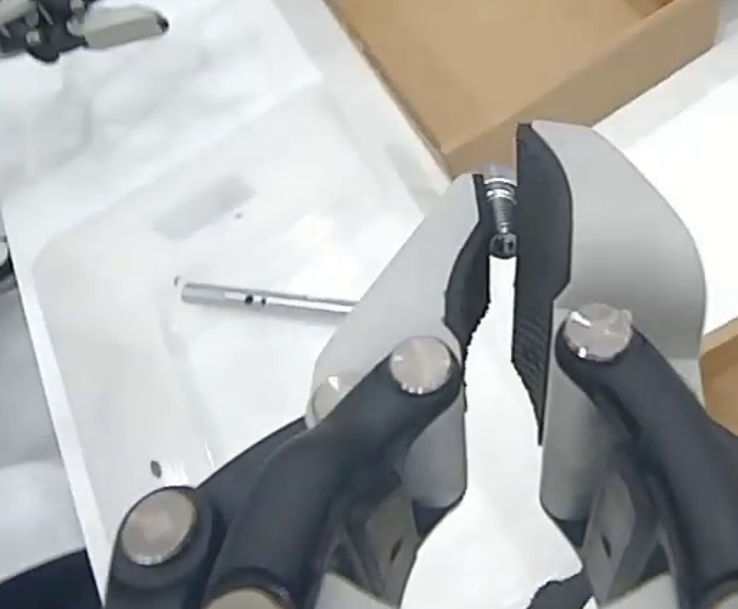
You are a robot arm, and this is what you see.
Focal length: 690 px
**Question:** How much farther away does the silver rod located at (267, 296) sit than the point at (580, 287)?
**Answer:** Approx. 37.2 centimeters.

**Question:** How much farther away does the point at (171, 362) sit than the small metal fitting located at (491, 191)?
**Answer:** Approx. 36.0 centimeters.

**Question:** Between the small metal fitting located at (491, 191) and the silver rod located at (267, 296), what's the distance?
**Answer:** Approx. 35.7 centimeters.

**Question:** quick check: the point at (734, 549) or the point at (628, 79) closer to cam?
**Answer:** The point at (734, 549).

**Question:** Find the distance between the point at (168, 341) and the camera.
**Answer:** Approx. 48.4 centimeters.

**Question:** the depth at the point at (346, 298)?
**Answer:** Approx. 45.3 centimeters.

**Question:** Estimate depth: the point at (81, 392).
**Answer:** Approx. 49.3 centimeters.

